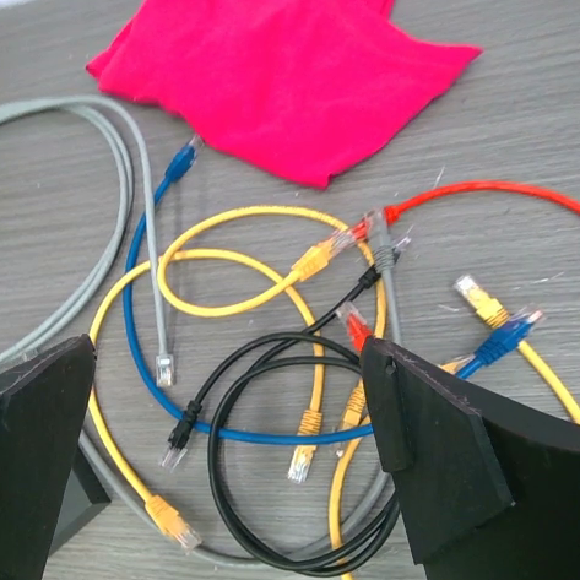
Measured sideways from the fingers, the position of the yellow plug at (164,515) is 0.04 meters to the left.
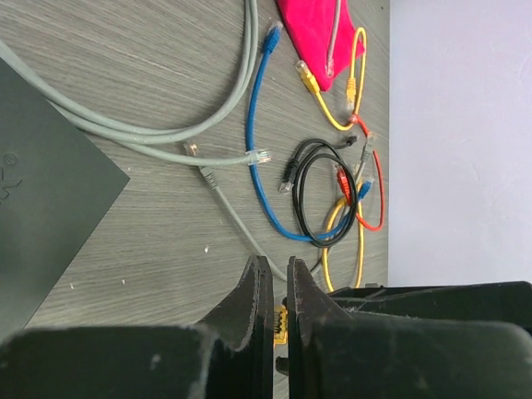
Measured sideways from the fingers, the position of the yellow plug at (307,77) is 0.03 meters to the right.
